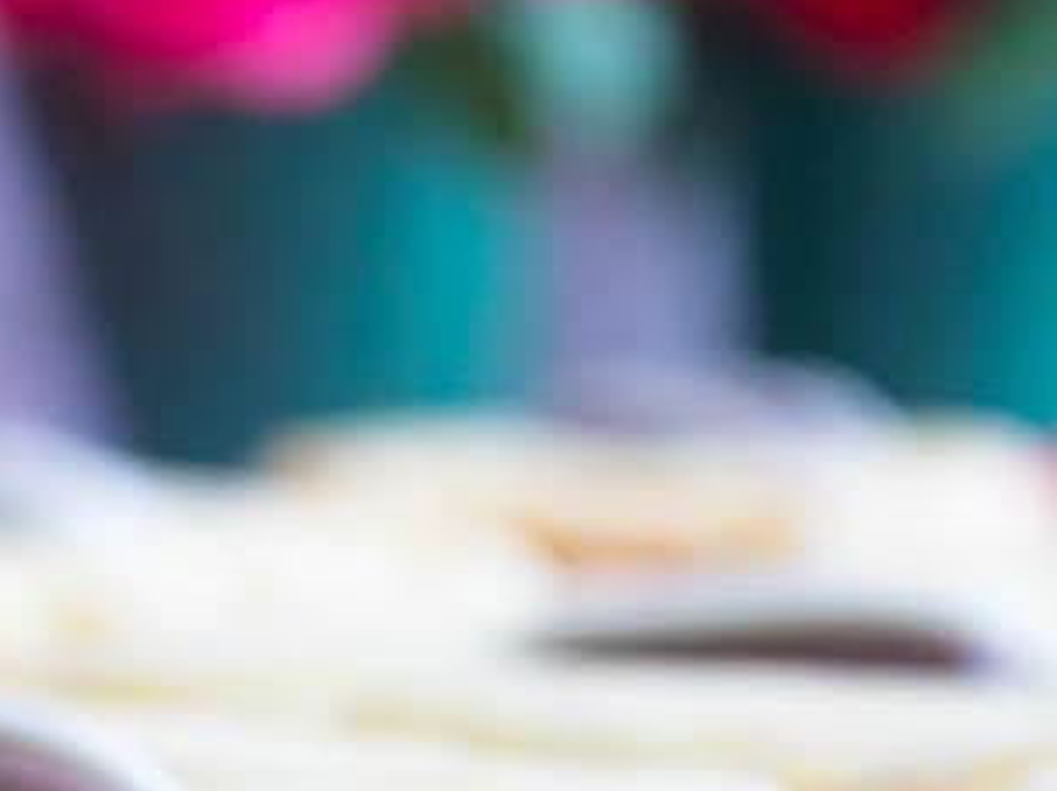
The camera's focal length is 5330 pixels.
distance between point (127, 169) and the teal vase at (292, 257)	2 cm
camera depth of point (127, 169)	57 cm
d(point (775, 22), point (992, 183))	3 cm
